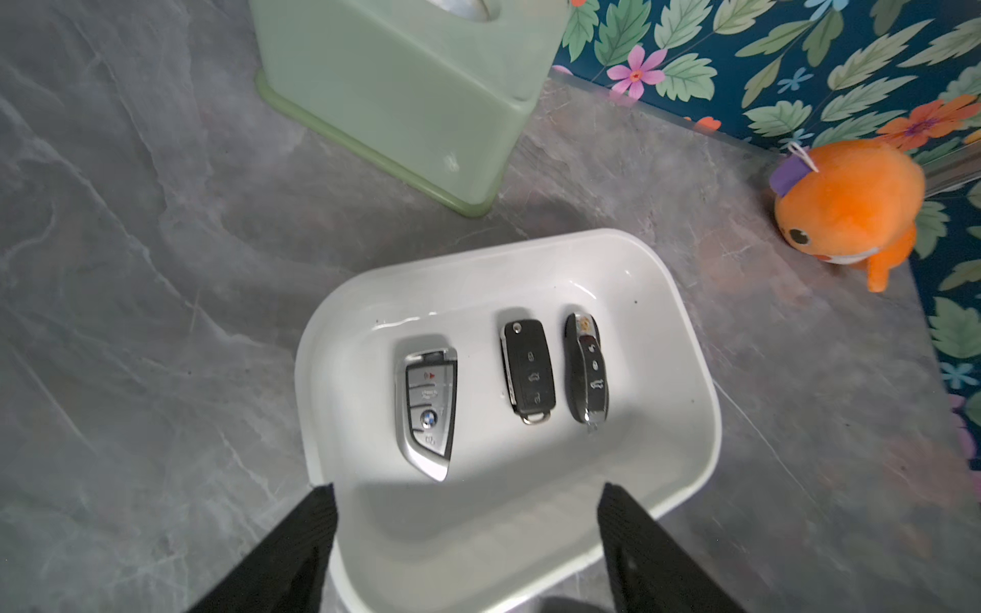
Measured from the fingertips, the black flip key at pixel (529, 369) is 14.8 cm away.
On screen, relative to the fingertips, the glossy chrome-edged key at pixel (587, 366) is higher.
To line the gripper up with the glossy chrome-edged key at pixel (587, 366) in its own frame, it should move 8.2 cm right and 6.0 cm down.
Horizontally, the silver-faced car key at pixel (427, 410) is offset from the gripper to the left.
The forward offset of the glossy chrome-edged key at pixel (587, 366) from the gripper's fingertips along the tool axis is 14.3 cm.
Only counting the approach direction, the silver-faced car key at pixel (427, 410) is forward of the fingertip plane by 10.3 cm.
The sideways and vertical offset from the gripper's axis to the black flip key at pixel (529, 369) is 3.8 cm right and 5.5 cm down.
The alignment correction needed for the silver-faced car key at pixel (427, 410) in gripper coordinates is 3.0 cm left and 6.3 cm down.
